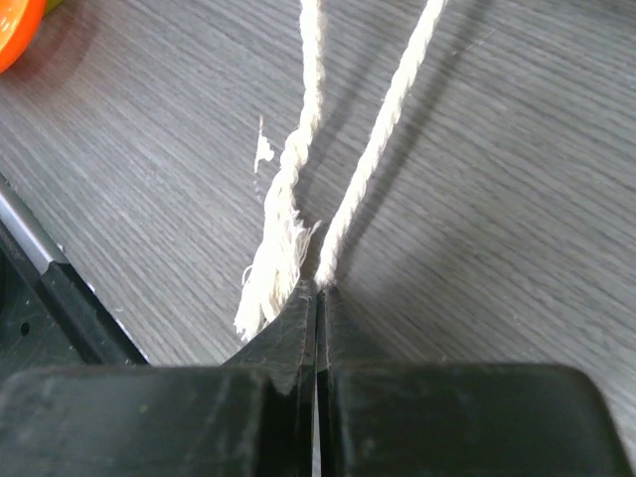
1. What's the depth of point (197, 79) in this frame? Round it.
approx. 19 cm
2. depth of point (179, 198)
Round it.
approx. 19 cm
3. Identify the one closer to the camera: the grey table near (556, 199) or point (36, 450).
point (36, 450)
4. Judge whether point (48, 28) lies more than 50 cm away from the camera.
no
5. How far back from the lens is point (126, 62)? Round it.
approx. 21 cm
6. How far away does point (188, 276) sit from the point where this was shot? Round it.
approx. 18 cm
7. Find the distance between point (374, 157) and the grey table near (556, 199). Round it.
approx. 6 cm
8. Is point (374, 157) less than 30 cm away from where the picture was taken?
yes
